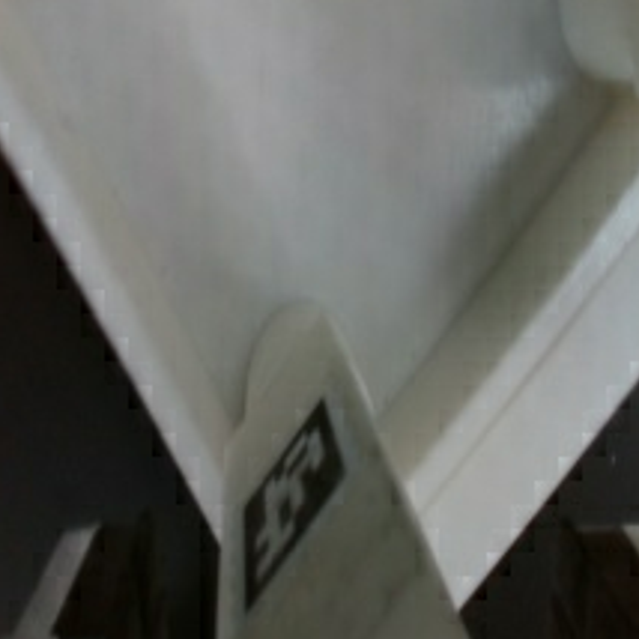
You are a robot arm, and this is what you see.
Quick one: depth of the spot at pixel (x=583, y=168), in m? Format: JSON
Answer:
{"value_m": 0.137}
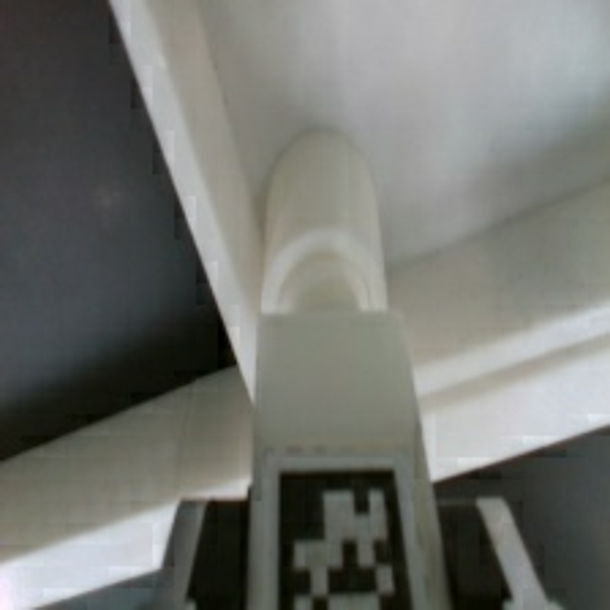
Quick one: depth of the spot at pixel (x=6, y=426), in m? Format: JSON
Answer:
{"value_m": 0.177}
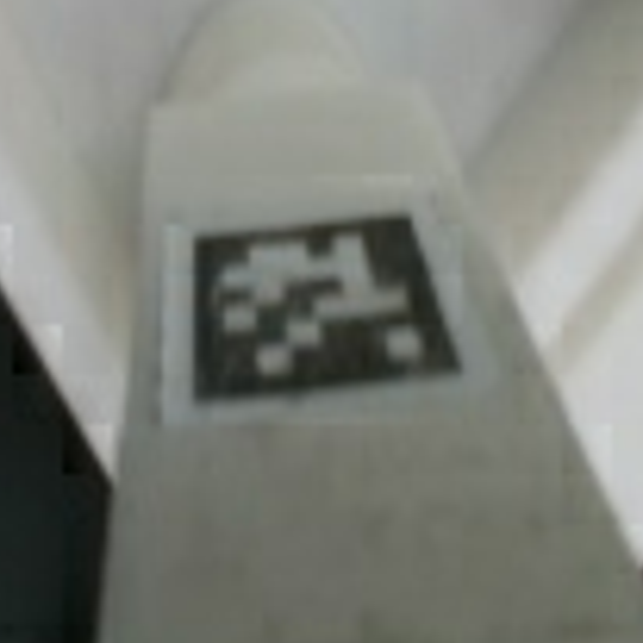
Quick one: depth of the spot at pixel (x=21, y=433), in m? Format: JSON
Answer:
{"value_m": 0.145}
